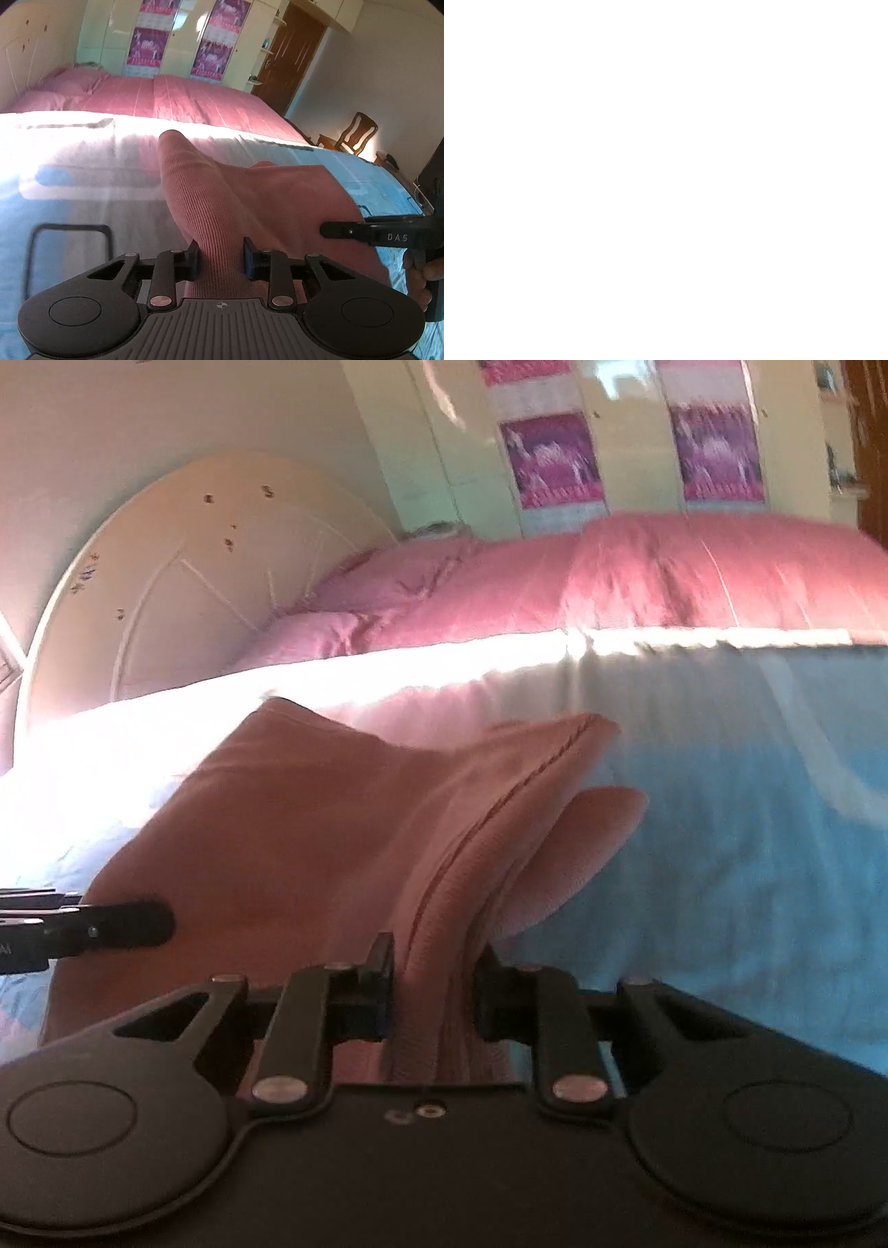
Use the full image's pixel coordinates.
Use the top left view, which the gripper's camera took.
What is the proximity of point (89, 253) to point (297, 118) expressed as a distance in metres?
3.732

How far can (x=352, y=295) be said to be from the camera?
5.9 cm

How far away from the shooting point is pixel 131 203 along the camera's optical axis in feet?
0.769

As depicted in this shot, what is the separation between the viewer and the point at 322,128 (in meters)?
2.888

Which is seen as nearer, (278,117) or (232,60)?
(278,117)

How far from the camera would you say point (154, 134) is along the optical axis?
0.371 m

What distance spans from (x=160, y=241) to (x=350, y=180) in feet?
1.762

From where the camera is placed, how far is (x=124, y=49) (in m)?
1.548

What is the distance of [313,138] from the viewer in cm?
307.2

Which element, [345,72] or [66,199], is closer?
[66,199]

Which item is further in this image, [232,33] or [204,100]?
[232,33]

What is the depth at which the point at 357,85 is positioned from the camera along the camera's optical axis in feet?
7.202

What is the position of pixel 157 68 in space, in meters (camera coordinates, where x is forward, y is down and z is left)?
(1.849, -1.339, 0.713)

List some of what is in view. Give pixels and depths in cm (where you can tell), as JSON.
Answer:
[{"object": "light blue sheet", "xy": [83, 194], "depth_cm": 21.4}, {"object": "pink bedspread", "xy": [180, 99], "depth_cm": 114.4}, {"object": "wooden chair", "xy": [352, 135], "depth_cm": 233.7}, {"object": "small pink knitted garment", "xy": [250, 198]}]

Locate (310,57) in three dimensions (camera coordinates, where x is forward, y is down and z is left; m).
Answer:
(2.665, -2.246, -1.403)

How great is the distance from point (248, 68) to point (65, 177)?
2.583m

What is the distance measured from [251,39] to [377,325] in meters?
2.667

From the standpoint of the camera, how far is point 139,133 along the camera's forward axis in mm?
358
